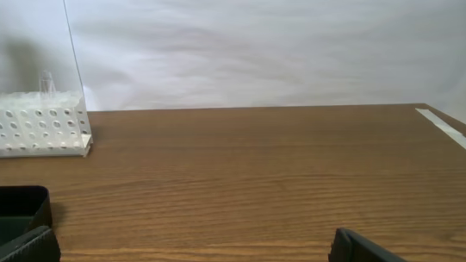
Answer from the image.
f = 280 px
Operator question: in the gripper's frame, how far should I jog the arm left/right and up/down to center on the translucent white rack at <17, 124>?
Move 28.3 centimeters to the left and 8.9 centimeters down.
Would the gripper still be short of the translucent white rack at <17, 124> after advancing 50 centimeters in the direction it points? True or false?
false
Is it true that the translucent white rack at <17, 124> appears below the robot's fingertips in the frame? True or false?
False.
